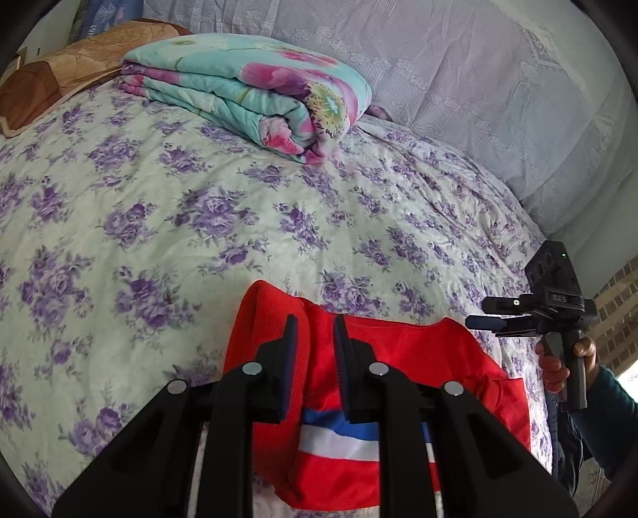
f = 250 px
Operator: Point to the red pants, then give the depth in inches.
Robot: column 419, row 359, 8.2 inches
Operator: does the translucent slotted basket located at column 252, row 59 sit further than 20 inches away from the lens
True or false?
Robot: No translucent slotted basket in view
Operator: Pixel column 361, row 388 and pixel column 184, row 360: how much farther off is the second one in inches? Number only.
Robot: 2.1
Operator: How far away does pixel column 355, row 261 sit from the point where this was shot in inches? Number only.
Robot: 10.5
